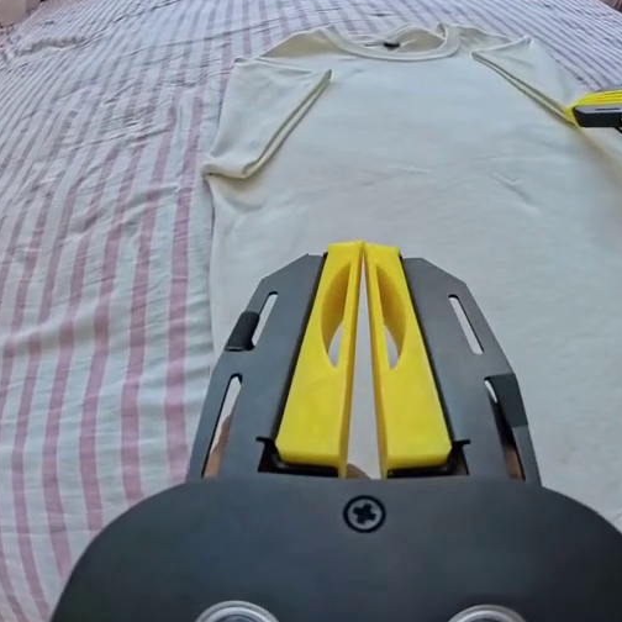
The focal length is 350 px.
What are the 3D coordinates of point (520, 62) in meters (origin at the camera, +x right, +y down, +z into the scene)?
(0.414, -0.482, 0.488)

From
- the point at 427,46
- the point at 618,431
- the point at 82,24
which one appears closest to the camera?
the point at 618,431

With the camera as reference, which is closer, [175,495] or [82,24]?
[175,495]

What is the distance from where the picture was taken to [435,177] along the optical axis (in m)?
0.374

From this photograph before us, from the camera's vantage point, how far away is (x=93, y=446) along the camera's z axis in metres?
0.286

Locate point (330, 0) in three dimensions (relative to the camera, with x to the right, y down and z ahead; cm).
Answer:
(2.9, -83.3, 69.7)

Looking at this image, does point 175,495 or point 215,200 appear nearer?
point 175,495

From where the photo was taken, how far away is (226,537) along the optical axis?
0.052 metres

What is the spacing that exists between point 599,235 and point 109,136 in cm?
75.6

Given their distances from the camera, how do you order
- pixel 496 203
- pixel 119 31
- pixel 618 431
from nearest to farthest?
pixel 618 431
pixel 496 203
pixel 119 31

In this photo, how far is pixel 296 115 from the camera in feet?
1.456

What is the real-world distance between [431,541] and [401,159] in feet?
1.375

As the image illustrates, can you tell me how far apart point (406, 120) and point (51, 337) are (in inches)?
21.07

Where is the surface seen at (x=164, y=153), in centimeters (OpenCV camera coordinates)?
(-22.5, -22.4, 46.2)

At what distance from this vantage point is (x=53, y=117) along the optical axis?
553 mm

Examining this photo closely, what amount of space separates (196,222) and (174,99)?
0.333 m

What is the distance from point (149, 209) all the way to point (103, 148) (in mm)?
210

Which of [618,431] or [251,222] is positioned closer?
[618,431]

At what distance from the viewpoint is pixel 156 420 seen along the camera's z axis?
0.971 ft

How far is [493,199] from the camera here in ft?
1.153

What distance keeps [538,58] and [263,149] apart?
61.5cm

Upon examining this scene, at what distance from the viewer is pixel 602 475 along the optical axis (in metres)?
0.213

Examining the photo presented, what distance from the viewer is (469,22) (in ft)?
1.982
